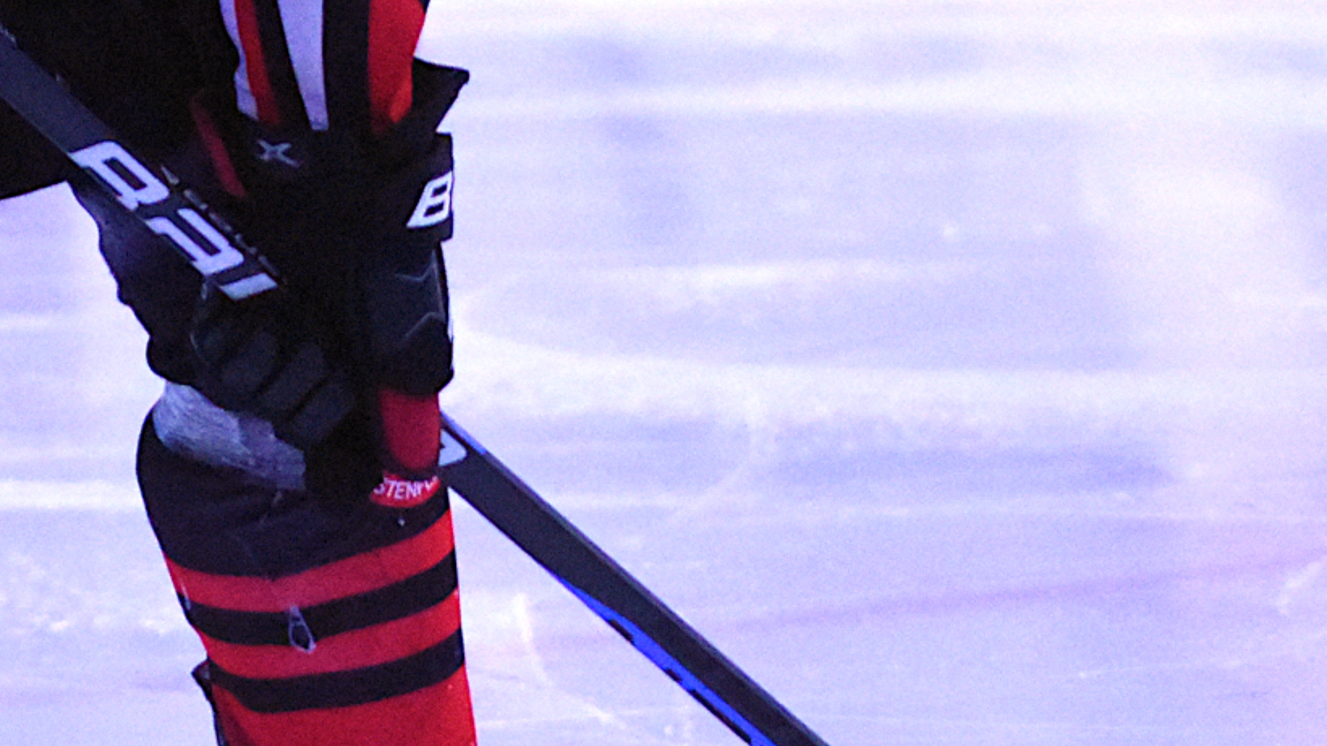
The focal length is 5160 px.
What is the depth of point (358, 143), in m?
3.40
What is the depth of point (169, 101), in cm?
355.8
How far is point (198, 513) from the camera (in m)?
3.57
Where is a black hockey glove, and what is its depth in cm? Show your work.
Position in the image: (347, 295)
Opposite edges: (330, 500), (418, 62)
Size in pixels = √((418 − 330)² + (500 − 62)²) = 447 px
Actual size ≈ 29.7 cm
Distance = focal length × actual size / size in pixels = 5160 × 29.7 / 447 = 342.8 cm
